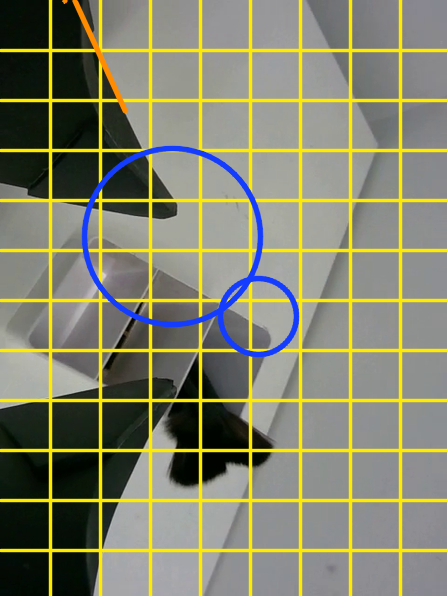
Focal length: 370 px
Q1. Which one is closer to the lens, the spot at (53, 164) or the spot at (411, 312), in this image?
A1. The spot at (53, 164).

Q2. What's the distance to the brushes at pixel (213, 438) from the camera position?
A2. 22.8 cm.

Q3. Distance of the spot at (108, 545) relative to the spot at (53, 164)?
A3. 37.6 cm.

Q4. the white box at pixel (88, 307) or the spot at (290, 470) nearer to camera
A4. The white box at pixel (88, 307).

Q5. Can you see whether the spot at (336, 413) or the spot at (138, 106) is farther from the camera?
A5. The spot at (336, 413).

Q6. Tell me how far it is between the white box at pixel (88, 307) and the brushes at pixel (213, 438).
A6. 17.1 cm.

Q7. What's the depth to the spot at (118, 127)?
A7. 8.8 cm.

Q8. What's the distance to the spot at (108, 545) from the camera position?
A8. 34.9 cm.

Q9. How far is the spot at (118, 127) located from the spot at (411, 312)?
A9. 47.5 cm.

